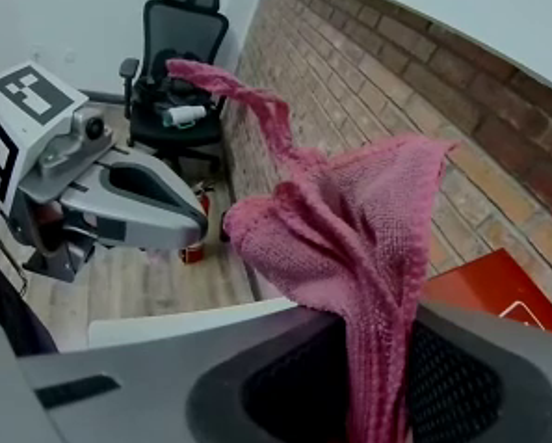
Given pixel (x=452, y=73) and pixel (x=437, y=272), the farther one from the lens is pixel (x=437, y=272).
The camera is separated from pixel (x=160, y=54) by 152.8 centimetres.
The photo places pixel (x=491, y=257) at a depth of 17.2 centimetres.
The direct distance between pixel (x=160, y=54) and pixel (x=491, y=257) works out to 188.1 centimetres.
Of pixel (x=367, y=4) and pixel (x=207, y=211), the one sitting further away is pixel (x=207, y=211).
